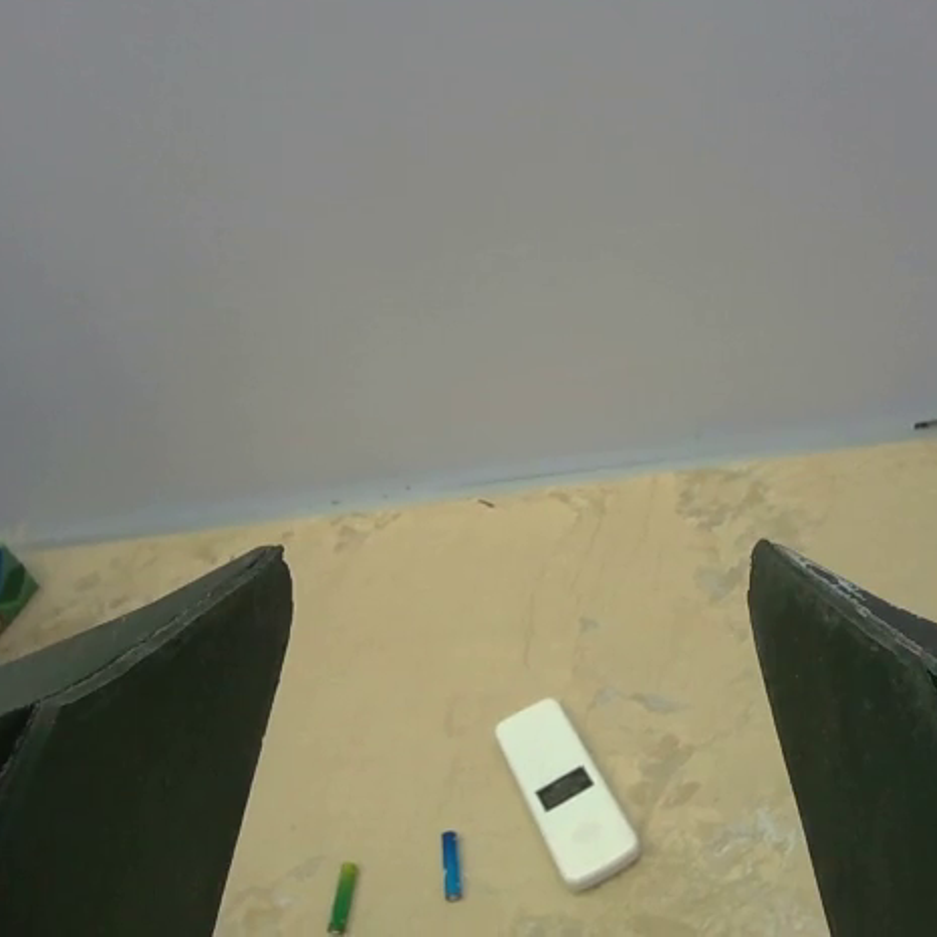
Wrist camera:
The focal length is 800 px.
Q1. To make space for a caption beside the blue battery seen at 448,837, away from the slim white remote control, should the image be padded on the left or right edge?
(1) right
(2) left
A1. 2

Q2. Would pushing the slim white remote control to the right, as seen from the camera, move it toward the green battery seen at 349,875?
(1) yes
(2) no
A2. 2

